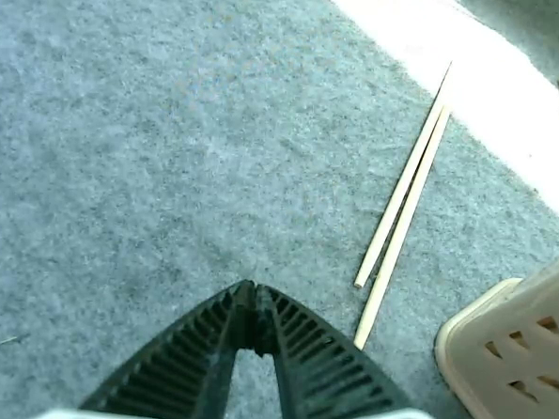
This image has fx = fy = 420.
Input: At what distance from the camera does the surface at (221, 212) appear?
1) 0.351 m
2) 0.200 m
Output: 2
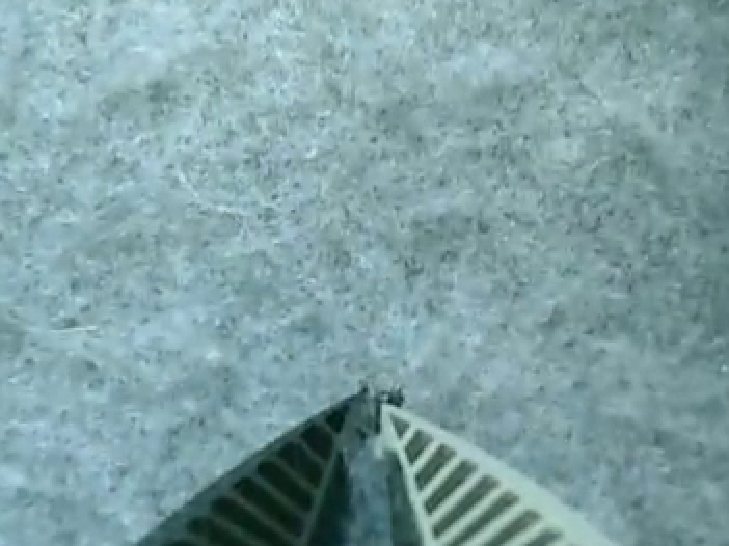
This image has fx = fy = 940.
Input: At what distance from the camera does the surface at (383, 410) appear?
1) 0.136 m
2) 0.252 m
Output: 1
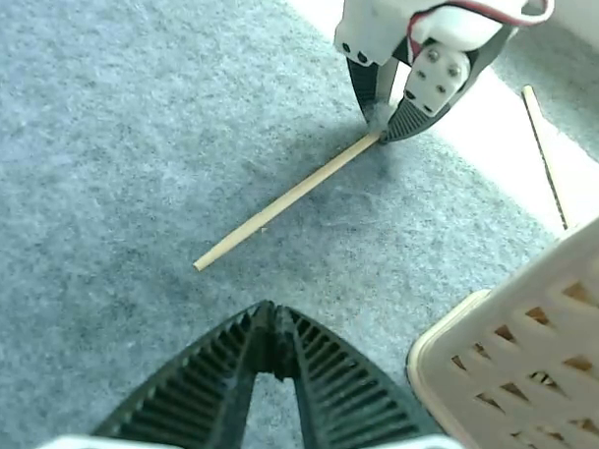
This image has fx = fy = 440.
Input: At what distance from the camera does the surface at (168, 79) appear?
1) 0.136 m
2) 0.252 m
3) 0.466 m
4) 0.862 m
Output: 2
